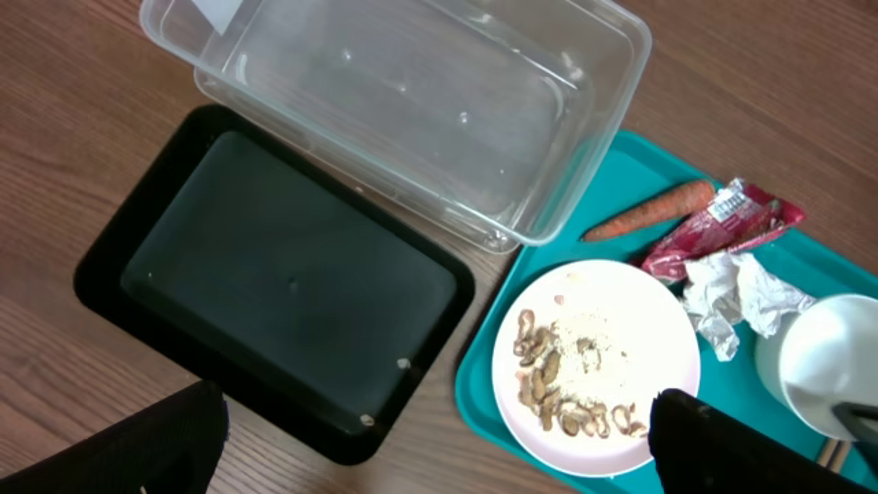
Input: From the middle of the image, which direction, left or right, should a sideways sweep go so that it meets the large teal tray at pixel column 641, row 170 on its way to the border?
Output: Right.
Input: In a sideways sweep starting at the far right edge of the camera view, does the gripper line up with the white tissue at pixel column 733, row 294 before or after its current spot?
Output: Before.
